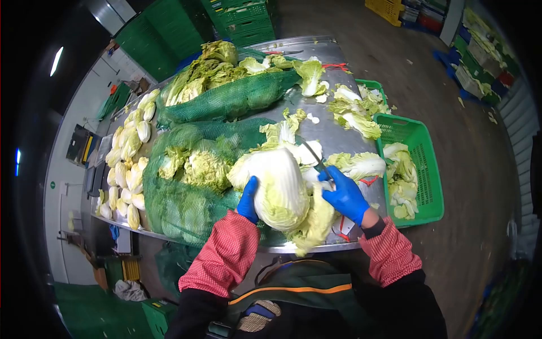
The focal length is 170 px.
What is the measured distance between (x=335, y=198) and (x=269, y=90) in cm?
49.1

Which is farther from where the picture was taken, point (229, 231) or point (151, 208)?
point (151, 208)

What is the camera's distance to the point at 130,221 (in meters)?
0.644

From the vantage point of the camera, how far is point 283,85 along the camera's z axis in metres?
0.659

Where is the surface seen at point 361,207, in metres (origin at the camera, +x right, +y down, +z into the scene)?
(0.162, 0.063, 0.320)

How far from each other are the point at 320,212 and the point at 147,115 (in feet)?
4.033

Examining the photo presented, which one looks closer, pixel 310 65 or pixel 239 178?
pixel 239 178

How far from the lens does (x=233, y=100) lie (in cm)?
61.0

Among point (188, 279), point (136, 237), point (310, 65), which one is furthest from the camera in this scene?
point (136, 237)

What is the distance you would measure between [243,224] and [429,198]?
94.2cm

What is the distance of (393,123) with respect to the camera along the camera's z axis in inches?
29.98

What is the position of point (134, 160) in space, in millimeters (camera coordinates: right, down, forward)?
(-1005, -107, 856)

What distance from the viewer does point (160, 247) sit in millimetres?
1554

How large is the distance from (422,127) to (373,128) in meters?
0.482

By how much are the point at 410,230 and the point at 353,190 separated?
109.8 cm

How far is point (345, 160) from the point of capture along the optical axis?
0.556 m

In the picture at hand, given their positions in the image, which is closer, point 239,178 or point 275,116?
point 239,178

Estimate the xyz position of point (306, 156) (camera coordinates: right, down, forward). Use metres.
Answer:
(0.082, -0.068, 0.582)

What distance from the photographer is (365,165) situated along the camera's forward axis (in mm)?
536

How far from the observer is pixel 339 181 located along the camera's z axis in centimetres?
34.8

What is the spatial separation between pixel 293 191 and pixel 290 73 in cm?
57.1

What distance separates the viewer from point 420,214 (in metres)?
0.715

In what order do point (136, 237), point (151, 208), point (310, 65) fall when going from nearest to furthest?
point (151, 208) → point (310, 65) → point (136, 237)
